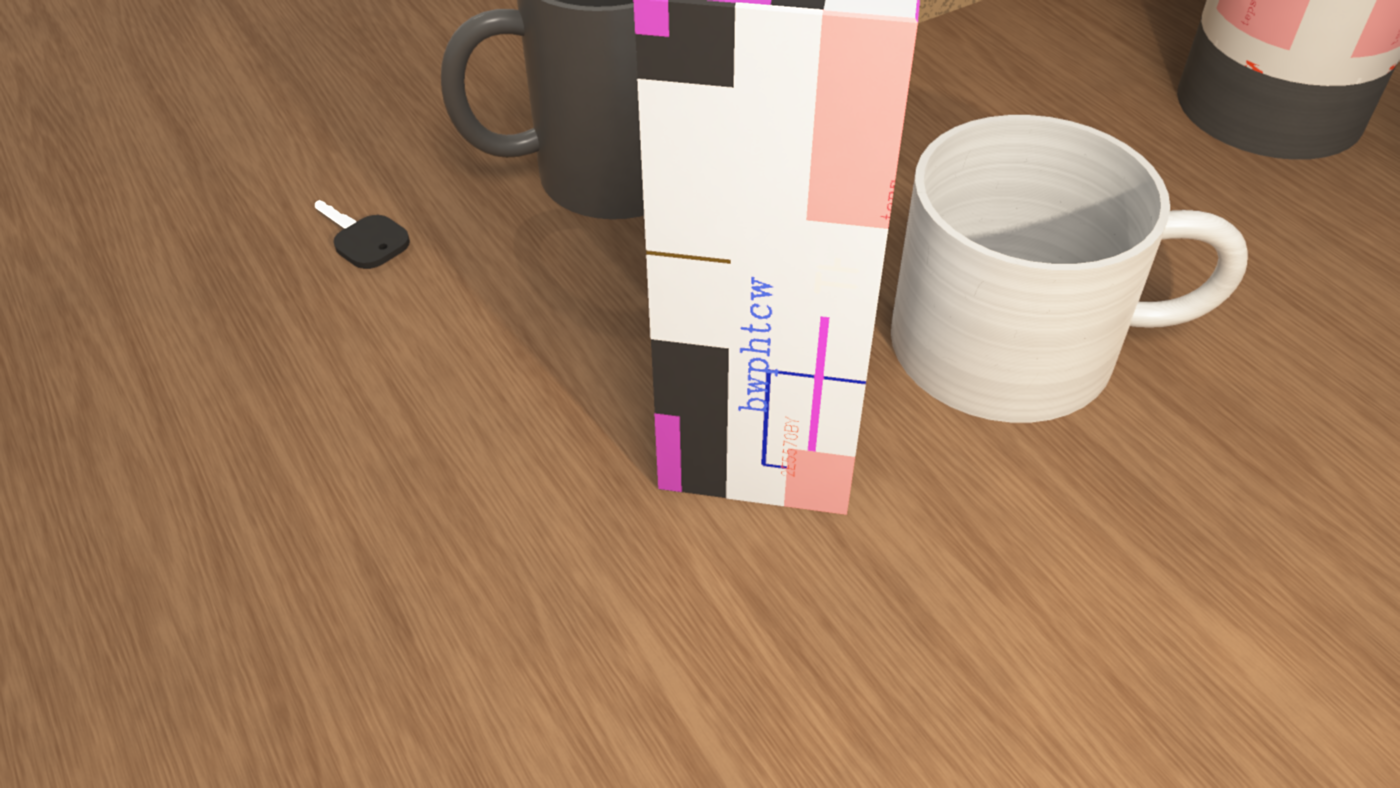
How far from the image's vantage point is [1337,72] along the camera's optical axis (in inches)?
20.45

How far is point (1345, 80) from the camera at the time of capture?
0.523 meters

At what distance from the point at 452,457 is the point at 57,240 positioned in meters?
0.228

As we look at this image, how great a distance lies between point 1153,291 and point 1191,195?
0.072 m

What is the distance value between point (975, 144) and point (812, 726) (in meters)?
0.227

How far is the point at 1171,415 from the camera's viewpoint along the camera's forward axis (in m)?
0.447

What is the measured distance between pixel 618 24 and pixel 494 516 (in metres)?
0.195

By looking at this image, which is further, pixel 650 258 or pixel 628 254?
pixel 628 254

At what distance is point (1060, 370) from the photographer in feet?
1.396

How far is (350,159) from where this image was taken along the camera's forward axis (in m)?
0.558

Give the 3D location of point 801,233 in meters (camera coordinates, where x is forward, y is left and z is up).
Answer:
(0.326, -0.028, 0.044)

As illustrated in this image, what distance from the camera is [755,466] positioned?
0.405 metres

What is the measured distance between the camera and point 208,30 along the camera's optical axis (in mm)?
636

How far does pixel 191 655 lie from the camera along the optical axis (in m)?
0.380

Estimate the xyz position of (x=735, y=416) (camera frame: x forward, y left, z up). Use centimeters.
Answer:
(38.7, -1.2, -0.7)

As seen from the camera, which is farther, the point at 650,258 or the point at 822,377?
the point at 822,377

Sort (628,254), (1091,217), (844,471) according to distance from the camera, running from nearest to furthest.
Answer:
(844,471) < (1091,217) < (628,254)
